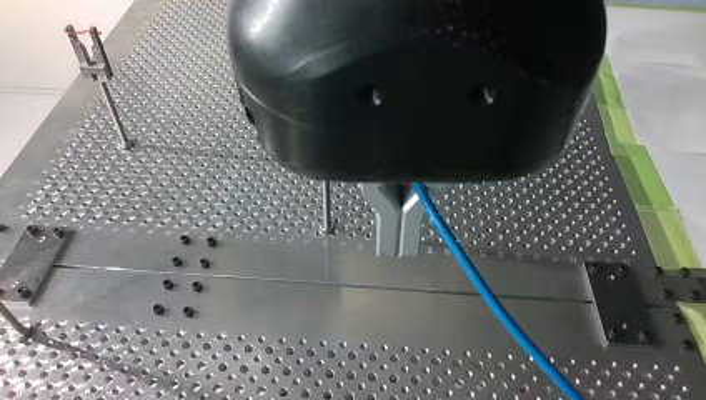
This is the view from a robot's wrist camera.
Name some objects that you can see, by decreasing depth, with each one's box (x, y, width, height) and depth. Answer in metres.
thin metal rod: [100, 82, 33, 68], 0.673 m
thin metal rod: [321, 180, 14, 53], 0.589 m
metal post with fork: [65, 25, 70, 125], 0.586 m

